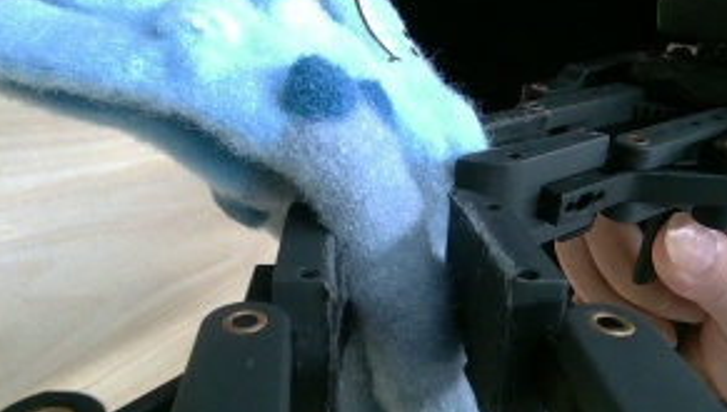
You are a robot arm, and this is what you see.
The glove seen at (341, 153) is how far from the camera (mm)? Around 95 millimeters.
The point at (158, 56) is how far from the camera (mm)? Around 90 millimeters.
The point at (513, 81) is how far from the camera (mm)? Around 579 millimeters.
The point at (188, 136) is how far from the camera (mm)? Around 99 millimeters.
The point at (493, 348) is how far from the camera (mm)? Around 80 millimeters.
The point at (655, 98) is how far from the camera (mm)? Around 179 millimeters.
